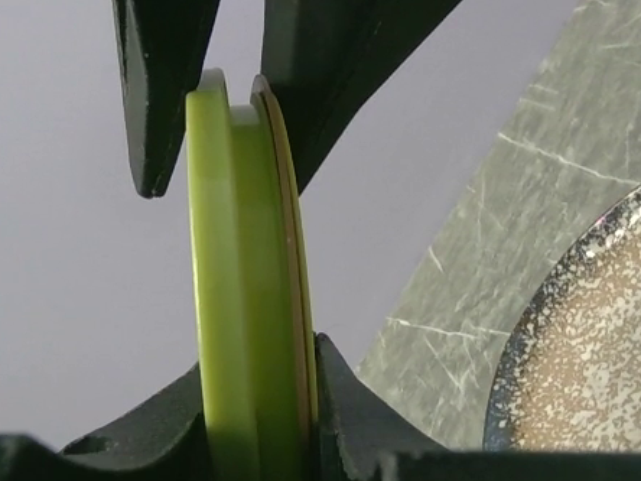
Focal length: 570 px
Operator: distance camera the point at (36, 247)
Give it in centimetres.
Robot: about 55.8 centimetres
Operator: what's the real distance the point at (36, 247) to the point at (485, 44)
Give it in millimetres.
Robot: about 527 millimetres
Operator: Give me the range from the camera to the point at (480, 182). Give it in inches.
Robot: about 24.5 inches
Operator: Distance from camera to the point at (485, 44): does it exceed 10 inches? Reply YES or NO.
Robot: YES
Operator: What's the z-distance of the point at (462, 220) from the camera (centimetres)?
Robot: about 60.9 centimetres
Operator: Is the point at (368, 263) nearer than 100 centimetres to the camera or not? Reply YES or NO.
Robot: YES
